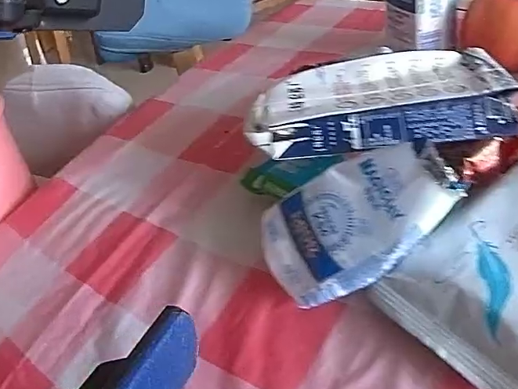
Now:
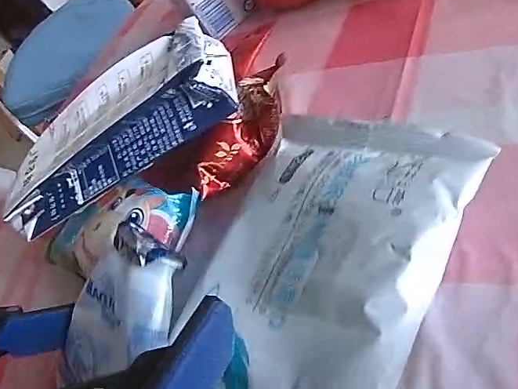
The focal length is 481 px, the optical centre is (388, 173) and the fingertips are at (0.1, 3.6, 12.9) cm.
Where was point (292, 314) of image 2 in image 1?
out of view
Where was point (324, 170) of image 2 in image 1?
out of view
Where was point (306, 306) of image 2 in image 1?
out of view
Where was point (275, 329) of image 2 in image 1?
out of view
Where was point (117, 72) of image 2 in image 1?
[407, 58]
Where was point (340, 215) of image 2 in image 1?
out of view
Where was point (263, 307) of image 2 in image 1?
out of view
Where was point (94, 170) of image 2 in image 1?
[379, 126]
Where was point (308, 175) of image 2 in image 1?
out of view
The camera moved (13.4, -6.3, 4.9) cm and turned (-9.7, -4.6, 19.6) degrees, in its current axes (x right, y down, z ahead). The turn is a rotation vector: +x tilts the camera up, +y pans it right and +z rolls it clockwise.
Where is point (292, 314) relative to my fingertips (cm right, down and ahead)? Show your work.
In image 1: out of view, so can't triangulate
Estimated depth ≈ 14.3 cm
Right of the camera ≈ -3.0 cm
Down from the camera ≈ 4.4 cm
From the fingertips = (right, down, depth) - fingertips = (-3.0, 4.4, 14.3) - (0.1, 3.6, 12.9) = (-3.1, 0.8, 1.4) cm
Between the fingers? maybe
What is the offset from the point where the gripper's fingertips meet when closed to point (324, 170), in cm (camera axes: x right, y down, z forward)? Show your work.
In image 1: out of view, so can't triangulate
Estimated depth ≈ 17.6 cm
Right of the camera = (x - centre x) × depth / focal length = (324 - 388) × 17.6 / 481 = -2.3 cm
Down from the camera = (y - centre y) × depth / focal length = (170 - 173) × 17.6 / 481 = -0.1 cm
From the fingertips = (right, down, depth) - fingertips = (-2.3, -0.1, 17.6) - (0.1, 3.6, 12.9) = (-2.4, -3.7, 4.7) cm
Between the fingers? no
